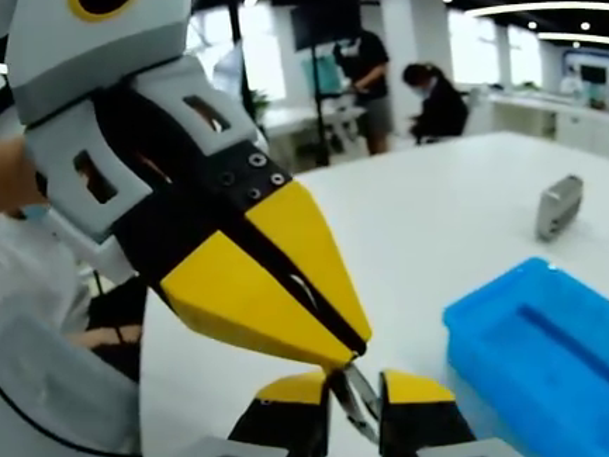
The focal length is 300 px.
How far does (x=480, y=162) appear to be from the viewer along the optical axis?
605 millimetres

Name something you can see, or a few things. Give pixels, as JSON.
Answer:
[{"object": "tweezers", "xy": [352, 409]}]

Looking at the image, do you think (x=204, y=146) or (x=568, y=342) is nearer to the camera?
(x=204, y=146)

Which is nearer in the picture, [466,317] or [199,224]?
[199,224]

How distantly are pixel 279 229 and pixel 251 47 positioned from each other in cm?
403.7

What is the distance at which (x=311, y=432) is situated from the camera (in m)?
0.07

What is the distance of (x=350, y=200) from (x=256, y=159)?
1.495 ft

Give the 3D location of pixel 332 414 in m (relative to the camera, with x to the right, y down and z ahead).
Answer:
(0.015, 0.137, 0.186)

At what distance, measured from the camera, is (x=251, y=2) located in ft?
9.91

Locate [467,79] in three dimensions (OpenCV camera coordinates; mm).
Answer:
(2548, -2448, 3799)

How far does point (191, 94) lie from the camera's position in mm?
98

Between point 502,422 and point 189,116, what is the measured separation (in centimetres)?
24.5

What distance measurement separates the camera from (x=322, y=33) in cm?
146.7

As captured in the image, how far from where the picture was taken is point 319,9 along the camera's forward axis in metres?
1.40

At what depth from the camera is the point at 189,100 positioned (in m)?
0.10

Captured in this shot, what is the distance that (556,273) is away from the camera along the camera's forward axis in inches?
7.08

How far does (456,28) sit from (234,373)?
5.23 meters

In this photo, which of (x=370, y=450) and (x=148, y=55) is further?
(x=370, y=450)
